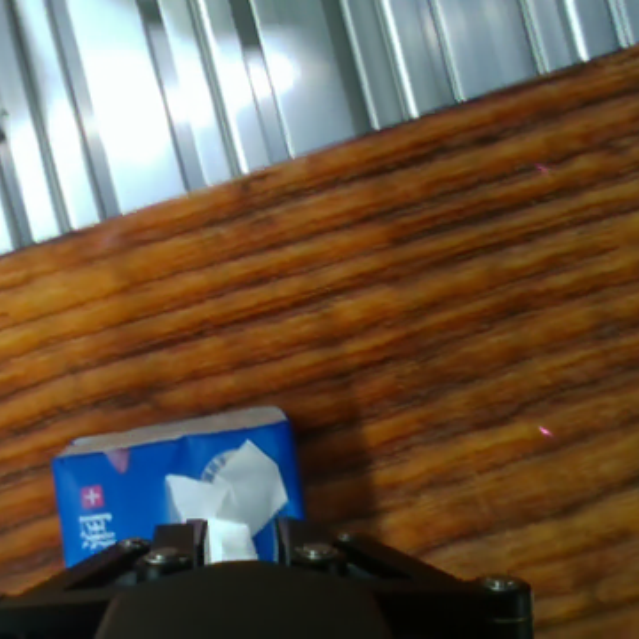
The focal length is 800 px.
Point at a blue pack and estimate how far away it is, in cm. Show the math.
Pixel: (118, 494)
Opposite edges: (59, 505), (296, 458)
Size in pixels = sqrt((296 - 59)**2 + (505 - 458)**2) = 242 px
Real size ~ 9.2 cm
Depth = focal length * real size / size in pixels = 800 * 9.2 / 242 = 30.4 cm
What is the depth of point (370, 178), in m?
0.36
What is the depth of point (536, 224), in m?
0.36
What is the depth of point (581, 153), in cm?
35.8
